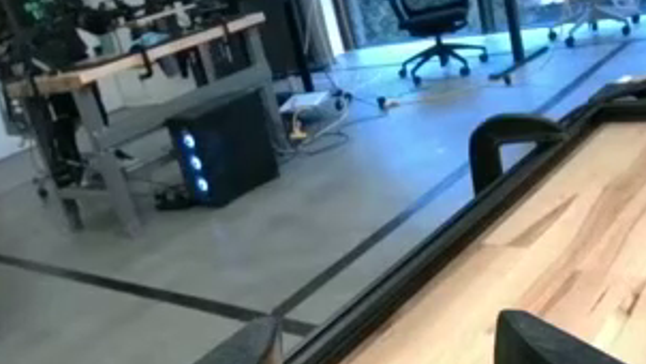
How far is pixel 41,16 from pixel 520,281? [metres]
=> 3.82 m
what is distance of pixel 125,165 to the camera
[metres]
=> 3.93 m
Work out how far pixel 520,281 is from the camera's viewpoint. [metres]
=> 0.49 m
